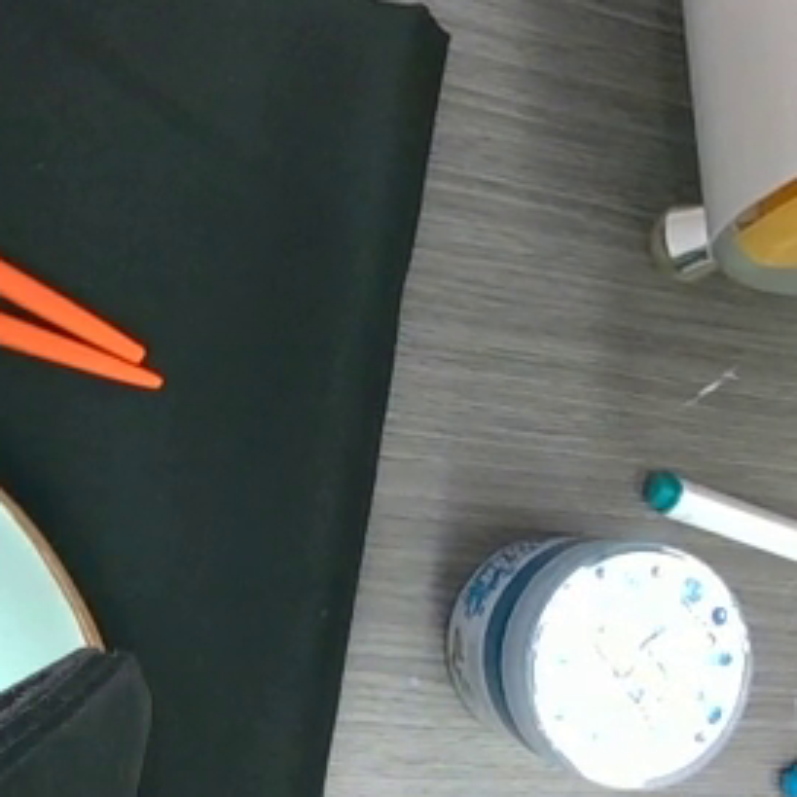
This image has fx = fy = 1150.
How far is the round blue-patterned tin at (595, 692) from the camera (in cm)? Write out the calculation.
Actual size ≈ 6.0 cm
Endpoints: (590, 779), (606, 541)
Apparent size = sqrt((606 - 590)^2 + (779 - 541)^2) = 239 px
Distance = focal length * actual size / apparent size = 1150 * 6.0 / 239 = 28.9 cm
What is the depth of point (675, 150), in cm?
36.8
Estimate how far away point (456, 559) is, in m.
0.347
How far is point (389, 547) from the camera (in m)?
0.340
